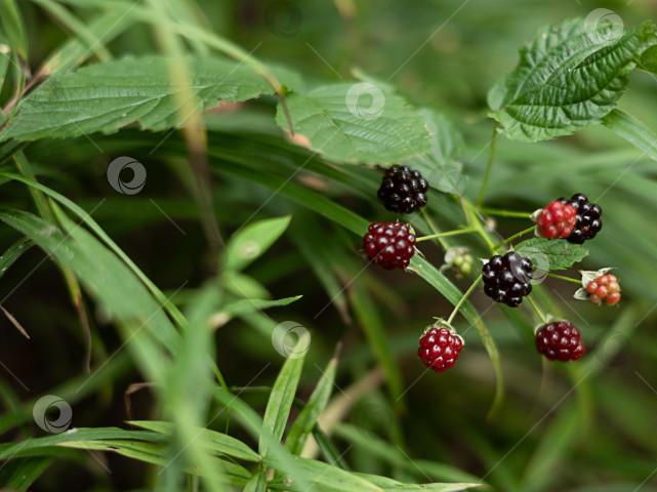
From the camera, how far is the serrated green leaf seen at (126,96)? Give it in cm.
18 centimeters
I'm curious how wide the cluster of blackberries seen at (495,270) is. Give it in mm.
65 millimeters
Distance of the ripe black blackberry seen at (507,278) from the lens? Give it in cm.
17 centimeters
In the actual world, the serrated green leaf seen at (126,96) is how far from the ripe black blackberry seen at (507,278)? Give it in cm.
11 centimeters
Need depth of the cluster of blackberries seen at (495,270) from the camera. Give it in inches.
7 inches
